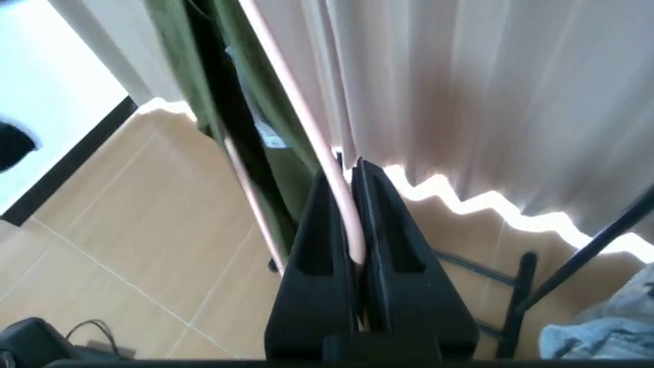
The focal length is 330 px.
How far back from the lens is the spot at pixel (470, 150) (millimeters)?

946 millimeters.

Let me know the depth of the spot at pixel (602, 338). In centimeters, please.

45.1 centimeters.

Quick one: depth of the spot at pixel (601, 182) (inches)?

34.2 inches.

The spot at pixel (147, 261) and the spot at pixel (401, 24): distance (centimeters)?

120.6 centimeters.

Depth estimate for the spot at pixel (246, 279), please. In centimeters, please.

115.7 centimeters.

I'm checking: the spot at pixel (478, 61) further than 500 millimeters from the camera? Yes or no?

Yes.

